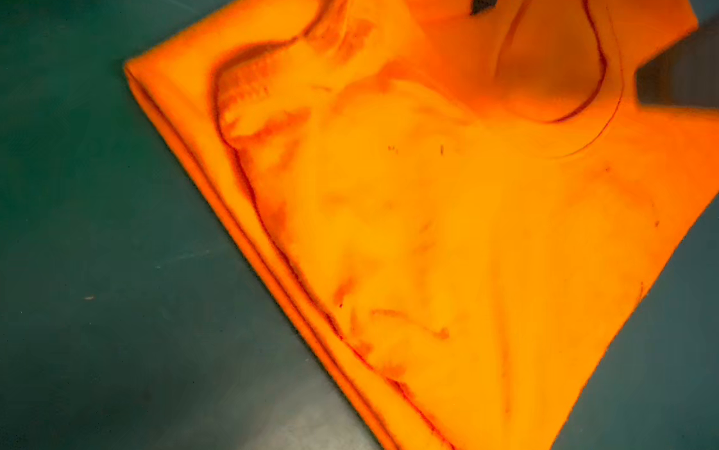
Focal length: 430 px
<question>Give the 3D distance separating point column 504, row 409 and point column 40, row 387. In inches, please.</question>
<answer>6.7</answer>
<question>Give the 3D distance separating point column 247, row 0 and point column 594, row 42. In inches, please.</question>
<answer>8.0</answer>
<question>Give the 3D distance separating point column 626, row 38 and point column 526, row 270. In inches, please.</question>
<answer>6.5</answer>
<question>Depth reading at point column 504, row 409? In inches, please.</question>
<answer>7.2</answer>
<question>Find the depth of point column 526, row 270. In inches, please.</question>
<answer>8.3</answer>
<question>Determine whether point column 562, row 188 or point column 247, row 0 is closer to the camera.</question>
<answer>point column 247, row 0</answer>
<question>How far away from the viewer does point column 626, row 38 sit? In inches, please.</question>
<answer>11.5</answer>
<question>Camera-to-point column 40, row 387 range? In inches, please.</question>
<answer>4.2</answer>
